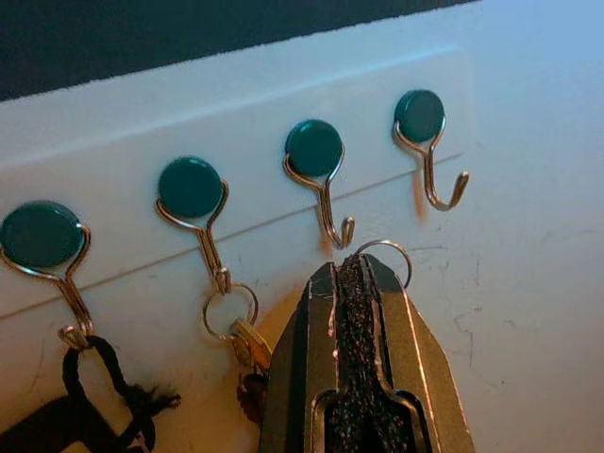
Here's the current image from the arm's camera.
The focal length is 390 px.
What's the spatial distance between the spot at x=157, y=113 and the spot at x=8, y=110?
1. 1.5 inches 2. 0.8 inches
1
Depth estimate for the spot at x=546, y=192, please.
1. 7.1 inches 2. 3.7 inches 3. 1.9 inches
1
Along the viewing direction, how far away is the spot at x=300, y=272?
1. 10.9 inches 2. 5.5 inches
2
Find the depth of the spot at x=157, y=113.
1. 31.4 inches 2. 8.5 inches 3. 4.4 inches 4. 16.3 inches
3
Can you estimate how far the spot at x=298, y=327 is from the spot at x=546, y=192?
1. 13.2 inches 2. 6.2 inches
2
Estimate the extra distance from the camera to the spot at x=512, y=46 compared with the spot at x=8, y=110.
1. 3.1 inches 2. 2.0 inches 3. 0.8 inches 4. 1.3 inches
2
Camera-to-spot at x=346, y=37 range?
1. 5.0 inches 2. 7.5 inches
1
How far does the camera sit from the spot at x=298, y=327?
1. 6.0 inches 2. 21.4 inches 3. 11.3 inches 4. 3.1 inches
4
